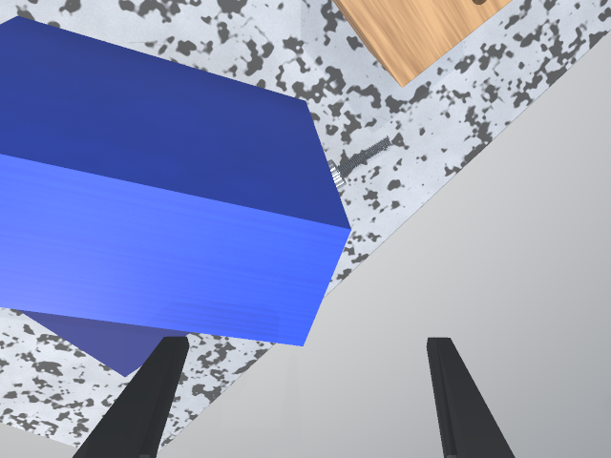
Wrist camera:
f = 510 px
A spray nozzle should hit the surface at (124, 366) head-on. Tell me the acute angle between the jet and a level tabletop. 90°
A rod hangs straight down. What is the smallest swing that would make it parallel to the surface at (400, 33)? 90°
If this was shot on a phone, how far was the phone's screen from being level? 33°
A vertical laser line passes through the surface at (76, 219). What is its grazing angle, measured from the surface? 90°
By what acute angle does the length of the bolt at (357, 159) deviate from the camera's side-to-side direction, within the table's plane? 32°
